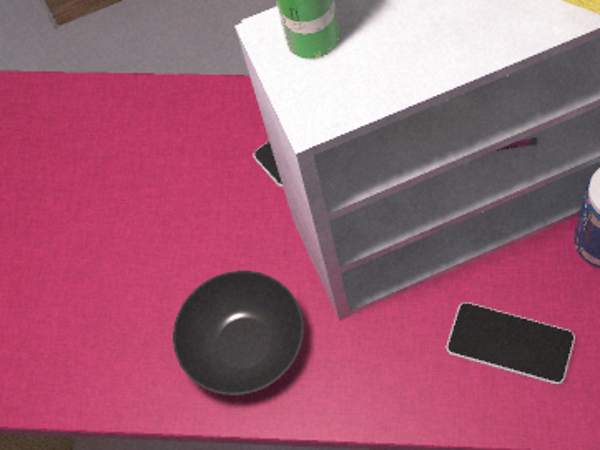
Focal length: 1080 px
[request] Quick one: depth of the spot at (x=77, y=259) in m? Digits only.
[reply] 1.49
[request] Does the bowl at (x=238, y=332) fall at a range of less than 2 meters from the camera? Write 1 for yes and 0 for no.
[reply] 1
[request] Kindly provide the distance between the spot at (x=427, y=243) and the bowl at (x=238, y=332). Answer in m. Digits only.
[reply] 0.27
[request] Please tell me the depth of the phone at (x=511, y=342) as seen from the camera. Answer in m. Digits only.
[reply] 1.35
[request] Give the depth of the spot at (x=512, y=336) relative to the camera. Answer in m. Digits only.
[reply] 1.36
